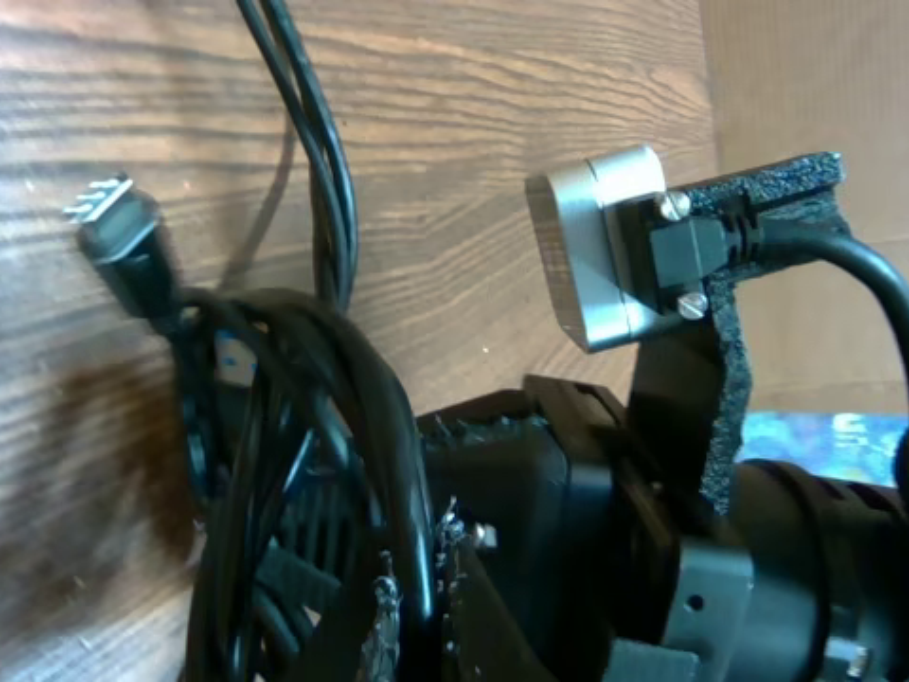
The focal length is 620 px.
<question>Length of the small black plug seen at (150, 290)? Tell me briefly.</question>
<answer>Probably 36 millimetres.</answer>
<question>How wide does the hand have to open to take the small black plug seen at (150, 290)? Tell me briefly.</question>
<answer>16 millimetres, roughly.</answer>
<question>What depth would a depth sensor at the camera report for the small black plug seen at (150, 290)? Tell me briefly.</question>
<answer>Maybe 144 millimetres.</answer>
